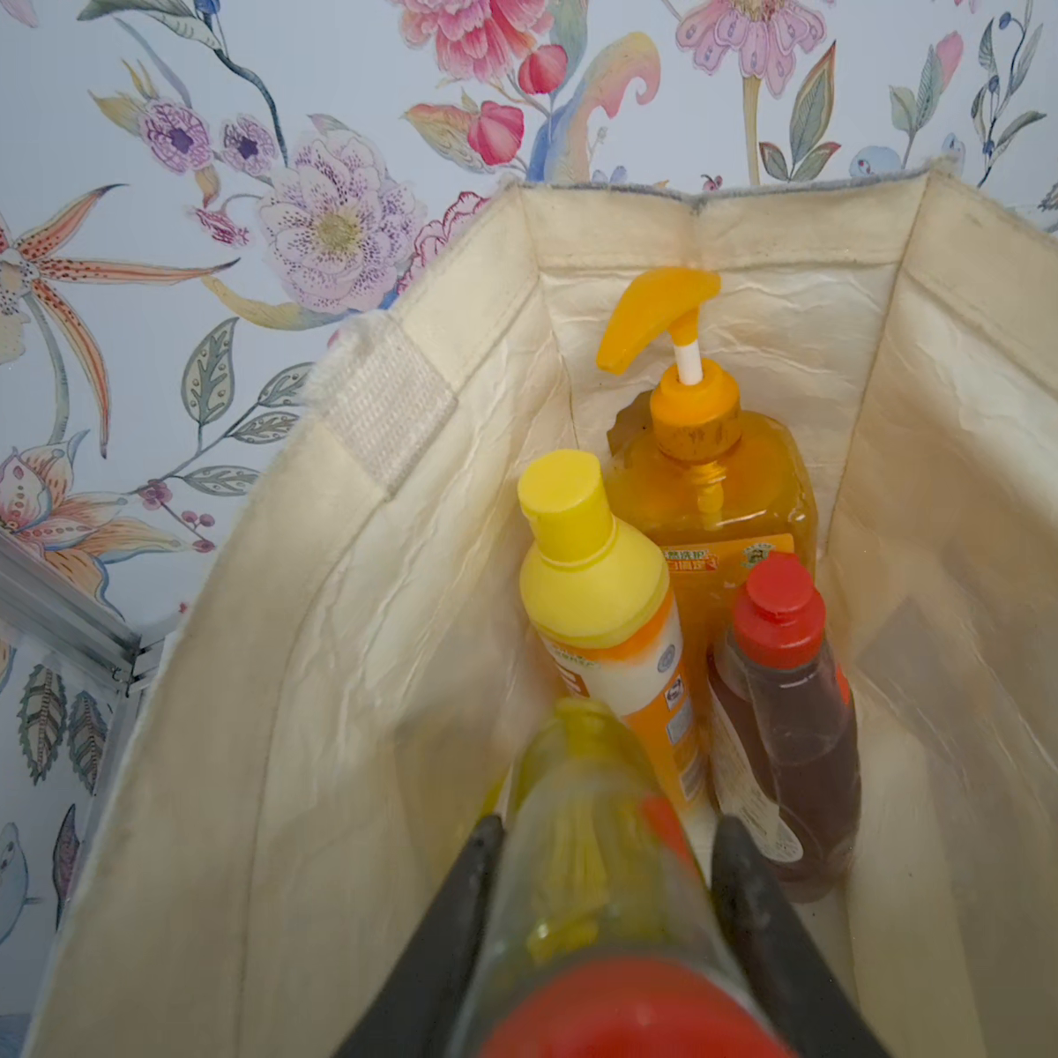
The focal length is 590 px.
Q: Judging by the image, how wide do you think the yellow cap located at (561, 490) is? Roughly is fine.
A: 1 inch.
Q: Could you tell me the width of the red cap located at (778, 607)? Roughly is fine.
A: 1 inch.
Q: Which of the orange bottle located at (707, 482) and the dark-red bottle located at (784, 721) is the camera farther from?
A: The orange bottle.
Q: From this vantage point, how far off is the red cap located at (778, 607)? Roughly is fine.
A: 7 inches.
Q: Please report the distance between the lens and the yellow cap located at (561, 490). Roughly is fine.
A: 7 inches.
